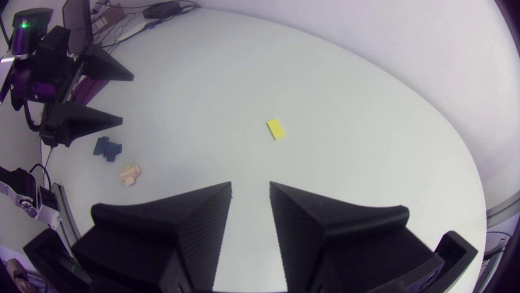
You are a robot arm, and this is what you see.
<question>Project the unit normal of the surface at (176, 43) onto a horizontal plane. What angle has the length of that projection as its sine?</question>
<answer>Roughly 0 degrees</answer>
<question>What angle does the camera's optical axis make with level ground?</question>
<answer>Roughly 62 degrees</answer>
